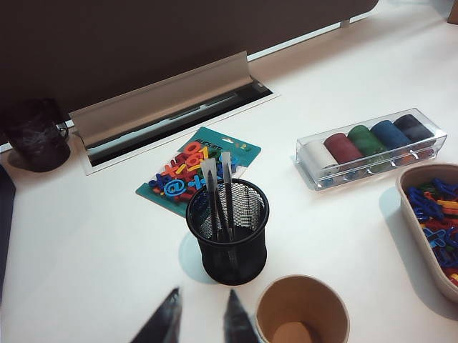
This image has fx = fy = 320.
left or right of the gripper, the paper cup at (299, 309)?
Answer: right
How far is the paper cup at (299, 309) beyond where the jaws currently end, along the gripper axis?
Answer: around 16.0 cm
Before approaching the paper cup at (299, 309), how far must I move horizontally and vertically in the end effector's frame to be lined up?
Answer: 7.3 cm right and 20.5 cm down
